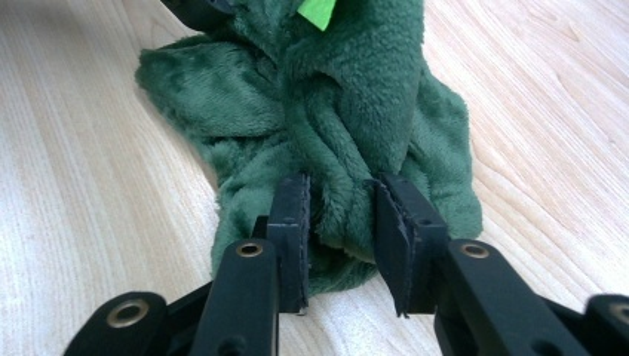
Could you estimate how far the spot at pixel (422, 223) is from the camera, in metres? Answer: approx. 0.074 m
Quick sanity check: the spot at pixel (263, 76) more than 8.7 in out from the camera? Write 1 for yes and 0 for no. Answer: 0
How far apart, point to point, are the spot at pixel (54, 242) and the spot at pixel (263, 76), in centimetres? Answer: approx. 11.6 cm
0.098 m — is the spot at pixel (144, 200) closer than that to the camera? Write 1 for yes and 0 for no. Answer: 0
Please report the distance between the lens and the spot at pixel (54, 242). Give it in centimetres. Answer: approx. 13.5 cm
